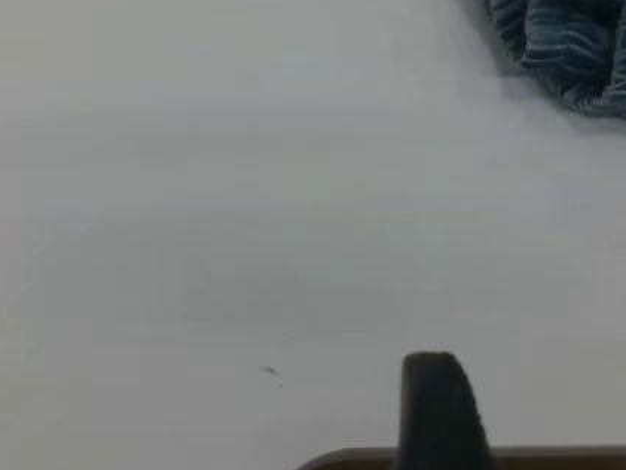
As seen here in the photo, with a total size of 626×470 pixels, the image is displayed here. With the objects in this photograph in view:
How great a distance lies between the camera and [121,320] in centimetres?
40.7

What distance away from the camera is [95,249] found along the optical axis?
42.5 centimetres

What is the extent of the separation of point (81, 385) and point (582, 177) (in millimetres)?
248

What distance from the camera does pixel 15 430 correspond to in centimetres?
38.7

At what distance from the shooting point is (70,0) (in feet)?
1.625

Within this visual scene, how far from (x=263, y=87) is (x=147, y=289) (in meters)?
0.121

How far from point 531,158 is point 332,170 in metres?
0.096

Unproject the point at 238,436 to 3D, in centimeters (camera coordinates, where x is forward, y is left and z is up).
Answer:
(38.4, 3.1, -8.4)

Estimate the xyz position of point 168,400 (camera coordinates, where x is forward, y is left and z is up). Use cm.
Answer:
(39.1, 6.2, -7.1)

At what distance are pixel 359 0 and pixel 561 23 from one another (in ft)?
0.347

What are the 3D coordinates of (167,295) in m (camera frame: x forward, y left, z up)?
(0.412, 0.066, -0.027)

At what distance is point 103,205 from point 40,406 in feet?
0.324

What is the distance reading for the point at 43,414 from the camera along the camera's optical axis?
1.279 ft

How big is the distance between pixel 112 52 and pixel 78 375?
177mm

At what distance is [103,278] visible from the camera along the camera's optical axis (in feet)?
1.370

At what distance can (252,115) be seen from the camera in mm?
453

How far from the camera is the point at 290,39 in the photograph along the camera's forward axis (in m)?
0.477

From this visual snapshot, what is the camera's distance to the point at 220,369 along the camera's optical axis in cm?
39.6
